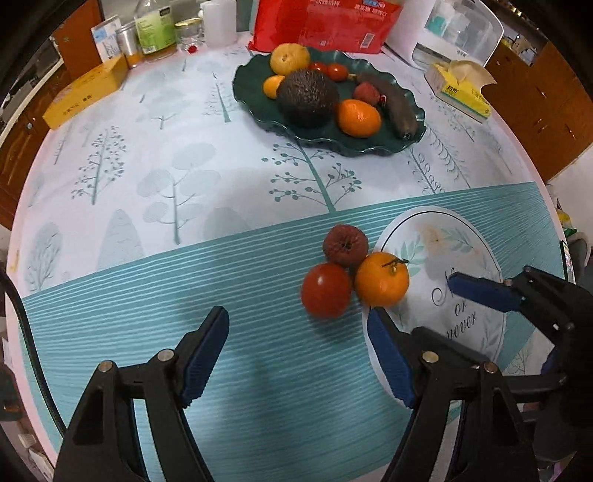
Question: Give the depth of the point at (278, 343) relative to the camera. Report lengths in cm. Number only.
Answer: 15

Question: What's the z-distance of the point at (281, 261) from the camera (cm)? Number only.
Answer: 17

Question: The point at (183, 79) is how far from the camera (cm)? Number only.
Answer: 23

